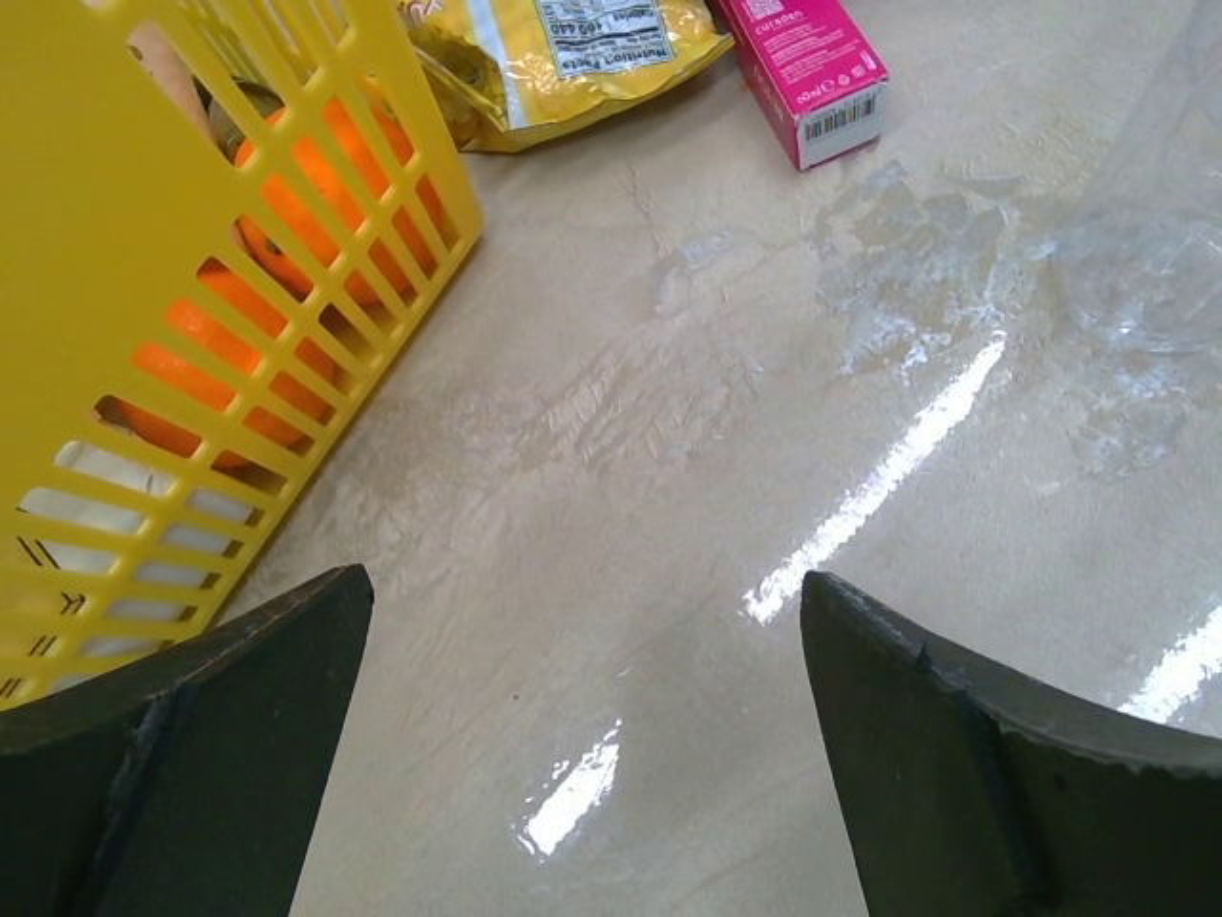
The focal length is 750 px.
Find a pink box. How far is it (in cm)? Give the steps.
Position in the image: (816, 77)
Endpoints: (754, 91), (863, 36)
Apparent span = sqrt((863 - 754)^2 + (91 - 36)^2) = 122 px
True span ≈ 4.4 cm
Distance = focal length * true span / apparent span = 750 * 4.4 / 122 = 27.0 cm
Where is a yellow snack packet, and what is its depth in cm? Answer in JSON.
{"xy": [524, 71], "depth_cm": 29.8}
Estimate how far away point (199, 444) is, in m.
0.24
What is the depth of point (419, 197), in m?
0.27
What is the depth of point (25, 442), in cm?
18.8
